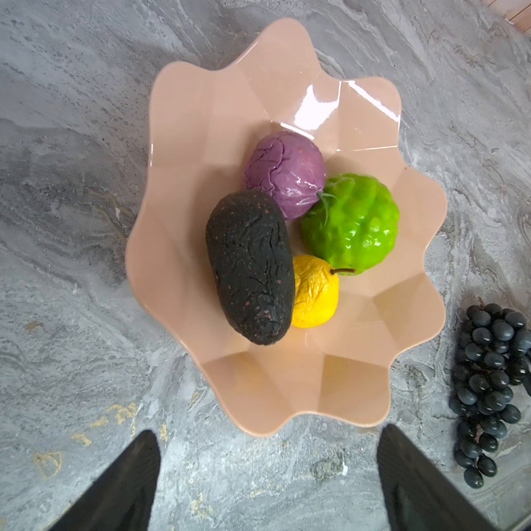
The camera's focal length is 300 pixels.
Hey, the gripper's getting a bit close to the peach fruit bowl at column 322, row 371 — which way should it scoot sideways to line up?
right

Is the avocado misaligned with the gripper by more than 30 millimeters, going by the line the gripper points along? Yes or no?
no

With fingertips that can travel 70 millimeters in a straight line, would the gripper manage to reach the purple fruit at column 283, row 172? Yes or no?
no

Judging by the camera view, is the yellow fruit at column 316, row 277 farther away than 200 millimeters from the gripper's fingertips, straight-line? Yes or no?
no

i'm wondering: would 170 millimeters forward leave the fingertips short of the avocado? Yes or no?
no

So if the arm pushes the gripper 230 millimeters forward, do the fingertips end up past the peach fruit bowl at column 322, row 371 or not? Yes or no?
yes

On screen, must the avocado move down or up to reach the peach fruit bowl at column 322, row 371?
down

